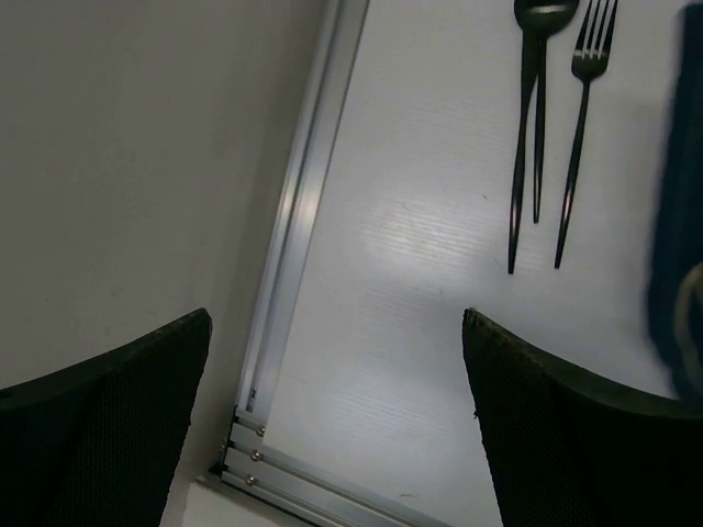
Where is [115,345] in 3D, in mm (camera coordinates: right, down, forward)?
(-173, 57, 315)

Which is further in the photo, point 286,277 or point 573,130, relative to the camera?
point 286,277

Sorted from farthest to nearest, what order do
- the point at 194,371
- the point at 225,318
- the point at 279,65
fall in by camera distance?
the point at 225,318, the point at 279,65, the point at 194,371

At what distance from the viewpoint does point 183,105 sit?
1.040 ft

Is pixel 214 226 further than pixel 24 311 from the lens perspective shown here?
Yes

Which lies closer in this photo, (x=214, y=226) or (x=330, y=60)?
(x=214, y=226)

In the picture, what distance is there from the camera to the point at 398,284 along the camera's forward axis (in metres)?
0.403

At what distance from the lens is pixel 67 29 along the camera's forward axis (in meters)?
0.228

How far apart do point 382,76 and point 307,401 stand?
0.324 metres

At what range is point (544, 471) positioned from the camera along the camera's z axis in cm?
8.7

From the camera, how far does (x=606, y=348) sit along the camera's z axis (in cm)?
35.1

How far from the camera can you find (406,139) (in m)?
0.397

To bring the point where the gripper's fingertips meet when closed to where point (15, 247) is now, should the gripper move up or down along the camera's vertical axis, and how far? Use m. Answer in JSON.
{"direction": "up", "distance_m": 0.028}

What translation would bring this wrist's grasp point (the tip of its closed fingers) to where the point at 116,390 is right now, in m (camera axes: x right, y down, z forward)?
(-0.044, 0.010, -0.058)

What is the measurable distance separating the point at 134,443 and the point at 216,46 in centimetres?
31.8

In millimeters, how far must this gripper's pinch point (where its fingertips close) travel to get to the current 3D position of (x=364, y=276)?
264

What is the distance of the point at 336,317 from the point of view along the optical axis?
0.423 meters

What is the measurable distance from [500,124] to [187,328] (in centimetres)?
33.3

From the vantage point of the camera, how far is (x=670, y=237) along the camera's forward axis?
1.099ft

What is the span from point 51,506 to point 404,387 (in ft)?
1.158

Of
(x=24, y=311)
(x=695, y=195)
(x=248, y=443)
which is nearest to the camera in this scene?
(x=24, y=311)

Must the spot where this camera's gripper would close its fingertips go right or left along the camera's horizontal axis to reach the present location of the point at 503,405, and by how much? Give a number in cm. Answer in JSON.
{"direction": "right", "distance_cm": 4.5}

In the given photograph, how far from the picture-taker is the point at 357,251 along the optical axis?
1.359ft

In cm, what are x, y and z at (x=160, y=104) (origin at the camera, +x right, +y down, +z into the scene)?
(-13.2, -11.3, 29.7)

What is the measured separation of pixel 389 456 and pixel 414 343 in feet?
0.372

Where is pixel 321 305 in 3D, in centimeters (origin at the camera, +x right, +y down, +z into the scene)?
(-3.0, 3.8, 42.7)

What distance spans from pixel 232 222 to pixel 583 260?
1.019ft
